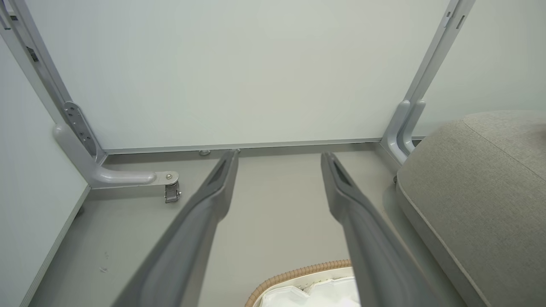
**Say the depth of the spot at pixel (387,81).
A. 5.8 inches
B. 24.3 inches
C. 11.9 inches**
B

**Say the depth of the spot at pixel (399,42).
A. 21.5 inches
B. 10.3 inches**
A

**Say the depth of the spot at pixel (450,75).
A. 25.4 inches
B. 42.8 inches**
A

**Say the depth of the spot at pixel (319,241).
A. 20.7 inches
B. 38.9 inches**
A

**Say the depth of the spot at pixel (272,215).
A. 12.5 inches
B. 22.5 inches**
B

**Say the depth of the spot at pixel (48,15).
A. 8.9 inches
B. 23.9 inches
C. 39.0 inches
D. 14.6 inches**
D

